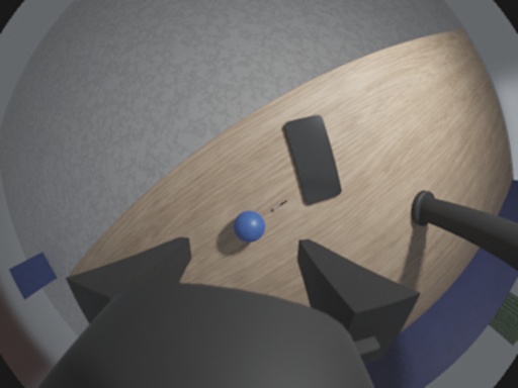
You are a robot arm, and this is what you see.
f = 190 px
lateral and vertical TCP move to the phone	right 0.112 meters; up 0.064 meters
lateral and vertical TCP move to point (317, 173)	right 0.118 meters; up 0.037 meters
lateral and vertical TCP move to point (289, 272)	right 0.076 meters; down 0.171 meters
point (283, 205) offset from gripper (L/R)	right 0.058 meters
the ball distance from fingertips	0.179 meters
